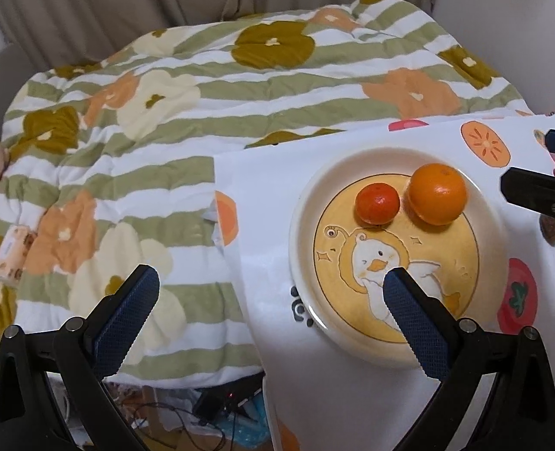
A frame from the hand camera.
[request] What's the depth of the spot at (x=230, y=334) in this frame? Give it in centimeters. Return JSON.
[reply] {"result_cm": 45.0}
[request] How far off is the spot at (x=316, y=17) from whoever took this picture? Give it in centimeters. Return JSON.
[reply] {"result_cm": 78.4}
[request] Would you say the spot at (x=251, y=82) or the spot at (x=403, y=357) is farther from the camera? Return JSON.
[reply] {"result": "spot at (x=251, y=82)"}
